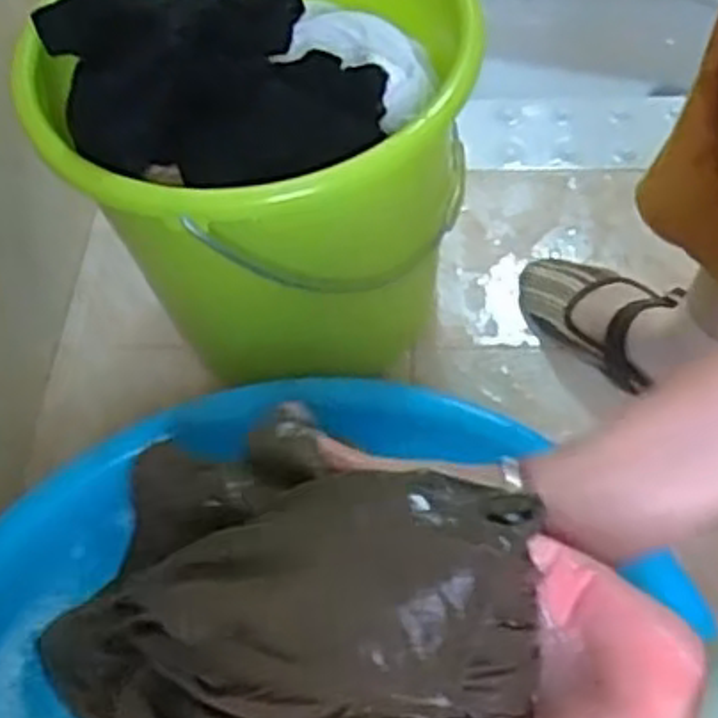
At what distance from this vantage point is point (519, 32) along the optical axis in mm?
1196

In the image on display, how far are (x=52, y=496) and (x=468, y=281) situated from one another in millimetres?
425

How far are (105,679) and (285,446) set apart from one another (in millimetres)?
128

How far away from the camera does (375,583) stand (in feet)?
1.14

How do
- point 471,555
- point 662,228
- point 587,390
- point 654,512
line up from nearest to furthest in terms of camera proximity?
point 471,555, point 654,512, point 662,228, point 587,390

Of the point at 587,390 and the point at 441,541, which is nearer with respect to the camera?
the point at 441,541

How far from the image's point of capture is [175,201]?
0.62m

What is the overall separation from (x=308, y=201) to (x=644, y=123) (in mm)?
527

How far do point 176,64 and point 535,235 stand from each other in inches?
18.02

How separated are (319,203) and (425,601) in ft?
1.13

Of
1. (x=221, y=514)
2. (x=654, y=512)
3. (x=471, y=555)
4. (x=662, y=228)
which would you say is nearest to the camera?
(x=471, y=555)

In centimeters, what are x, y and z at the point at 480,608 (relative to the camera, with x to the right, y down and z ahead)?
(4.0, 8.0, 34.0)

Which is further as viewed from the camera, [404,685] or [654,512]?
[654,512]

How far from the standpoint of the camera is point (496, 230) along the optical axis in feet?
3.25

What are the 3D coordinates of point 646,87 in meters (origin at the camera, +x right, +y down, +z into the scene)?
(0.343, -0.324, 1.196)

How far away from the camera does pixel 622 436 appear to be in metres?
0.42

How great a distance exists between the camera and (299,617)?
0.35 meters

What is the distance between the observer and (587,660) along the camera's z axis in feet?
1.18

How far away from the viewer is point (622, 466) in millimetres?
415

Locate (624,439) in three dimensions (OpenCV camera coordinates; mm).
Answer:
(108, 32, 418)

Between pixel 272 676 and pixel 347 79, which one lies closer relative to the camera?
pixel 272 676

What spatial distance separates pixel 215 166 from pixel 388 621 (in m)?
0.41

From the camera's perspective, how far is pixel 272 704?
0.37 metres
